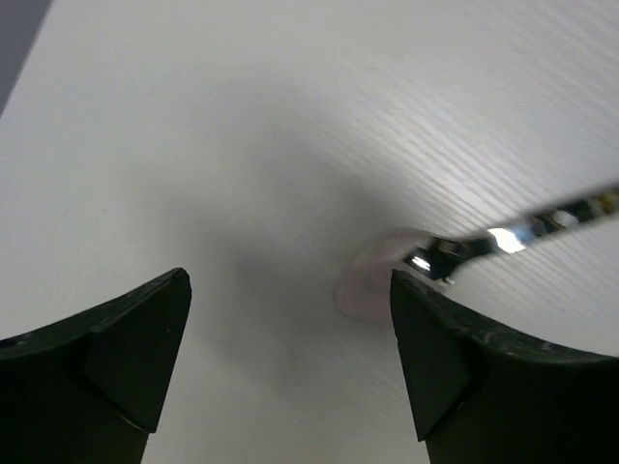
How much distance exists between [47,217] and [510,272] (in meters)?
0.28

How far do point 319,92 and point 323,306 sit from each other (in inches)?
4.50

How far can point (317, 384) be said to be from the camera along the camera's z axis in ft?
0.72

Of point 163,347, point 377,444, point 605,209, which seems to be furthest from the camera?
point 377,444

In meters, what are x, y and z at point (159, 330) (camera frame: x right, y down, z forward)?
(-0.045, 0.030, 0.119)

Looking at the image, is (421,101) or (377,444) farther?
(377,444)

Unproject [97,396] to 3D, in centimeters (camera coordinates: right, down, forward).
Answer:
(-4.6, 3.6, 8.4)

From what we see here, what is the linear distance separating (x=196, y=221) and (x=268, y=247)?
45 millimetres

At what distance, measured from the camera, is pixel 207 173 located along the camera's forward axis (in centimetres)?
21.4

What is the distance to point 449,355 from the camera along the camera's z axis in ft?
0.29

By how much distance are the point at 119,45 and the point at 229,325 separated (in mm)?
174

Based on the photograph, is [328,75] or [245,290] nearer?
[328,75]

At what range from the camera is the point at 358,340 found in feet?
0.69

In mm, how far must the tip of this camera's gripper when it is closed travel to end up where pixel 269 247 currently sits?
65

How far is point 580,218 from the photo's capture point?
177mm

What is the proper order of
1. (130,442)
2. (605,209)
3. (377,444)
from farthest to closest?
(377,444), (605,209), (130,442)

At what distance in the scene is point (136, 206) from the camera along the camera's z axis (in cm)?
22.7

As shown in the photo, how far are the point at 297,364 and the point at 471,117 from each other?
0.527ft

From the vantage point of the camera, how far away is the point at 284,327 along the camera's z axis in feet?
0.71

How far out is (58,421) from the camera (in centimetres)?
7.1

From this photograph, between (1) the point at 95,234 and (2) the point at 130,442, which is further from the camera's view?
(1) the point at 95,234

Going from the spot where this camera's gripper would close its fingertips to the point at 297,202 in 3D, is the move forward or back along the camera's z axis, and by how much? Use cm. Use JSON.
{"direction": "forward", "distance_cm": 5.6}

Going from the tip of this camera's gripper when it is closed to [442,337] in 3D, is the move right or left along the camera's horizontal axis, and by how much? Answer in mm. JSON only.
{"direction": "right", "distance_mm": 40}

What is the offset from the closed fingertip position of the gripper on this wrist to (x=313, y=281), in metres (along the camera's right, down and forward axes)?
(0.012, 0.009, 0.060)

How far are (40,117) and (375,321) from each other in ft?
0.78

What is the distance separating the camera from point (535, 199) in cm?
18.0

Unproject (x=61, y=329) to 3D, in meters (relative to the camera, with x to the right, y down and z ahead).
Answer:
(-0.055, 0.021, 0.086)
